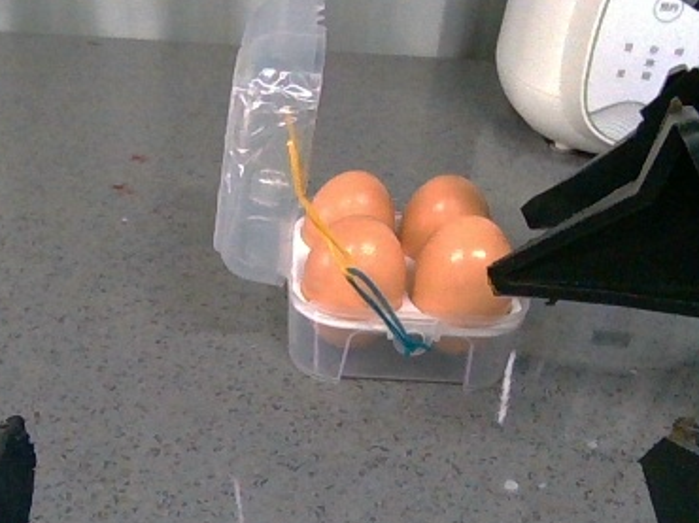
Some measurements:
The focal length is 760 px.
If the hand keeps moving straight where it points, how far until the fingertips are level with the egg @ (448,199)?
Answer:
Roughly 23.0 cm.
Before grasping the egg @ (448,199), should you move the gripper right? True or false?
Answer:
true
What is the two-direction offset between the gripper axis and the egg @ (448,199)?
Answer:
Right by 6.9 cm, then down by 6.3 cm.
